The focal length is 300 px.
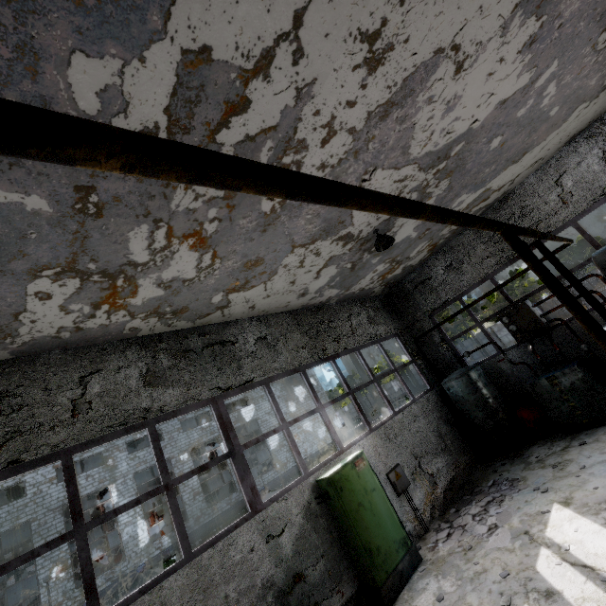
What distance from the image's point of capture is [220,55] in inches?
115

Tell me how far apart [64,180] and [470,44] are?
17.9 ft

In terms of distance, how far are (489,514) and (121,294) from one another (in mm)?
9129

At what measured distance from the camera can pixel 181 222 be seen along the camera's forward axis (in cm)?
449

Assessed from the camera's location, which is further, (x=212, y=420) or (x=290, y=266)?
(x=212, y=420)

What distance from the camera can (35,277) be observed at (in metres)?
4.11

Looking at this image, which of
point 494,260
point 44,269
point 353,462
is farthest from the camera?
point 494,260

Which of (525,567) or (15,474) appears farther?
(525,567)

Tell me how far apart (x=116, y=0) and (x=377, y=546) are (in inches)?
353

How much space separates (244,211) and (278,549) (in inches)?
247

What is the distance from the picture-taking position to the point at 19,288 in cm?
414

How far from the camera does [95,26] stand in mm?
2375

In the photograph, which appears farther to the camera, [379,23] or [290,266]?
[290,266]

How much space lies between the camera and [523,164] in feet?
27.9

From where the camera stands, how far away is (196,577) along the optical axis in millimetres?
4965

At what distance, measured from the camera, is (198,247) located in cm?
513

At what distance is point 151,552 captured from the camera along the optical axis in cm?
2212

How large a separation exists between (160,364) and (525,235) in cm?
712

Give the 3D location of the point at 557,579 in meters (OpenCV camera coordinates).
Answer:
(3.82, 4.15, 4.55)

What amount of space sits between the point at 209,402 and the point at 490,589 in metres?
6.00

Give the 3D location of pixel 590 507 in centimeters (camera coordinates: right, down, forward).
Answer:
(530, 376, 559)

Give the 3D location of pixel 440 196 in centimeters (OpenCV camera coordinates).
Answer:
(355, -274, 780)

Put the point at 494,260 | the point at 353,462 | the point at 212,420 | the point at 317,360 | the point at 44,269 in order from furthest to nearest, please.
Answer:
the point at 212,420
the point at 494,260
the point at 317,360
the point at 353,462
the point at 44,269
